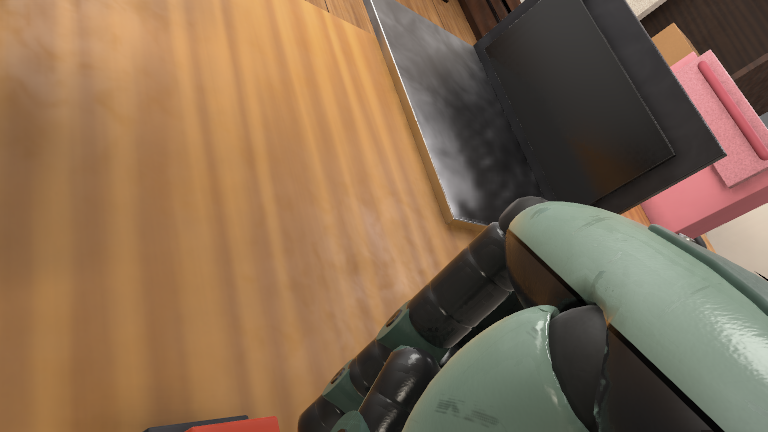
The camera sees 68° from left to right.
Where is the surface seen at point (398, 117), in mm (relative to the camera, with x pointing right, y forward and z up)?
(19, 756, 130)

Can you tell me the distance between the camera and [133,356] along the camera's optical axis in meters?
0.36

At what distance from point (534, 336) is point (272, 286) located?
40.2 cm

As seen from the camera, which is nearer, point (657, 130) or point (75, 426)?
point (75, 426)

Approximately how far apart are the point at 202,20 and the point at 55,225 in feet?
0.96

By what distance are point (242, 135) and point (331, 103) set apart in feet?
0.53

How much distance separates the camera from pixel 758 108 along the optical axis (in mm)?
2974

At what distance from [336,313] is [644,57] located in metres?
0.63

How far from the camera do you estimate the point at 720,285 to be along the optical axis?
0.227 ft

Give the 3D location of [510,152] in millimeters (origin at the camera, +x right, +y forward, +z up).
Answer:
(205, 926, 103)

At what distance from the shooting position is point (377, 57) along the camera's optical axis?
0.80 metres

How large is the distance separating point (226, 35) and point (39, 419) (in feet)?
1.35

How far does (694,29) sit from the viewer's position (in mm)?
3303

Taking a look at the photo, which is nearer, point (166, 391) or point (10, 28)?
point (166, 391)

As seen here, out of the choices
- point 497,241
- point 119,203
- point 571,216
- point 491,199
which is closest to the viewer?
point 571,216

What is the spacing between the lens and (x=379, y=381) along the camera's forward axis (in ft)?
0.39

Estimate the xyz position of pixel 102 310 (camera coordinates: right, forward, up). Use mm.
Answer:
(-176, 357, -59)

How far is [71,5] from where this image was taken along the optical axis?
0.47 meters

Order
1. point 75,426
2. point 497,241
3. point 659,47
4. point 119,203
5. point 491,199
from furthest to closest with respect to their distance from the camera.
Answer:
point 659,47
point 491,199
point 119,203
point 75,426
point 497,241

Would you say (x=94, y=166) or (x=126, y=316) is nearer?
(x=126, y=316)

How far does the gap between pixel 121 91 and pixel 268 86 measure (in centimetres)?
16.8

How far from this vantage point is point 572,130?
2.939ft

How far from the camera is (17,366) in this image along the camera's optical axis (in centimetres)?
31.0
